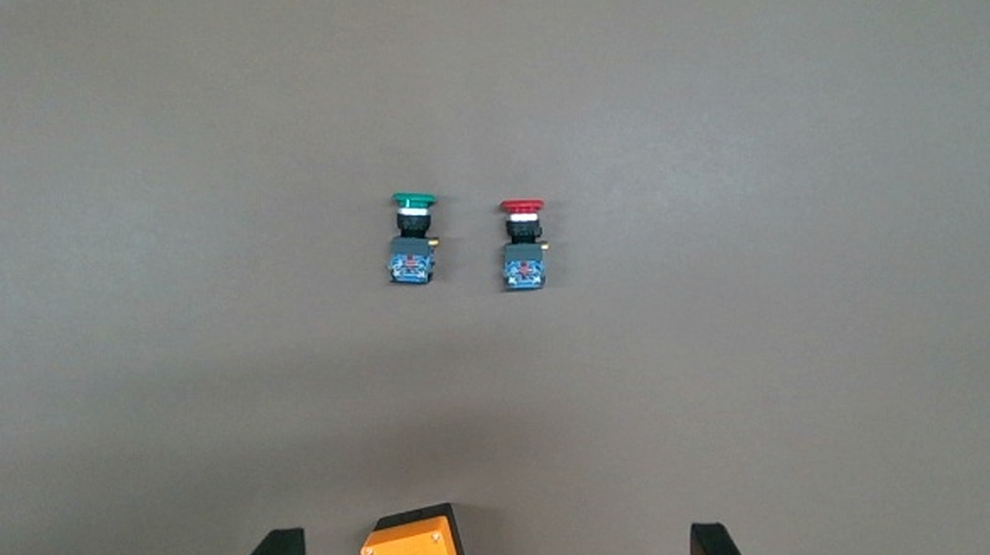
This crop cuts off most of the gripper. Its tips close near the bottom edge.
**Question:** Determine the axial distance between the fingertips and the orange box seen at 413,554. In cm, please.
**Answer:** 37.1

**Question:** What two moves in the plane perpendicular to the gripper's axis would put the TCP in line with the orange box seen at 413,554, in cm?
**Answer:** 9.6 to the left, 20.1 down

